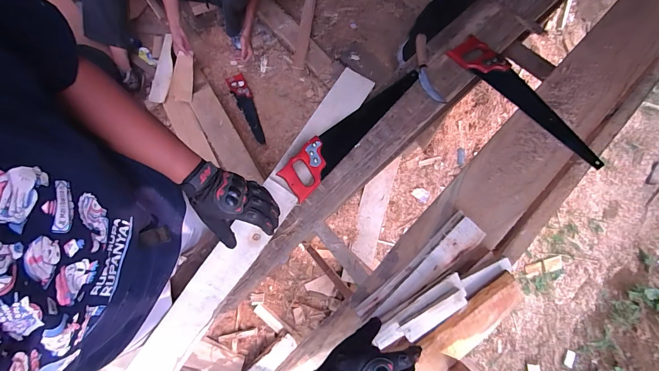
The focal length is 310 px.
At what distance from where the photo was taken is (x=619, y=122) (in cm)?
81.6

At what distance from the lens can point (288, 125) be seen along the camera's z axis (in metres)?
1.47

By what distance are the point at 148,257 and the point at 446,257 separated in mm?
560

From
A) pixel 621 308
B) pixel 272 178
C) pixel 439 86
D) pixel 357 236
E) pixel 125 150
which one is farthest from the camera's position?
pixel 621 308

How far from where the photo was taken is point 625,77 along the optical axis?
0.79 meters

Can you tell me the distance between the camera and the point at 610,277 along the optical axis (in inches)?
72.95

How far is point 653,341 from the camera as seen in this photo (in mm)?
1713

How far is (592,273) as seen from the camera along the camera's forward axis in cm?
186.9

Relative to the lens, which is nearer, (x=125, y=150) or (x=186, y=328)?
(x=125, y=150)

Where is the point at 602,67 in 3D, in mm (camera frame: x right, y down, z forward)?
(702, -303, 801)

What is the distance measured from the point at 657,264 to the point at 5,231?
2.68 meters

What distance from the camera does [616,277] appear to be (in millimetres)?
1841

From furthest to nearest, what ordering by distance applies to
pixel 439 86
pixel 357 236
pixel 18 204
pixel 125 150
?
pixel 357 236 → pixel 439 86 → pixel 125 150 → pixel 18 204

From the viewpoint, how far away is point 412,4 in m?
1.54

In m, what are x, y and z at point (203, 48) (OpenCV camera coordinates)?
(-0.616, -0.665, 1.519)

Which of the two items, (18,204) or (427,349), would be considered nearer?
(18,204)

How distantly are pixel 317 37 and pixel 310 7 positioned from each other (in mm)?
152

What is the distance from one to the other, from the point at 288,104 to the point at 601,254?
6.647 ft

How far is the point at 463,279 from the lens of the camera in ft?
2.18

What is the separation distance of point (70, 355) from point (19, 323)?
3.58 inches

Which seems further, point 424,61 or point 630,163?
point 630,163

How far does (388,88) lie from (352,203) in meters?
0.69

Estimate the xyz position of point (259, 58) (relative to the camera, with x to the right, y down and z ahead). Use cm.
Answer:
(-33.9, -61.9, 152.0)
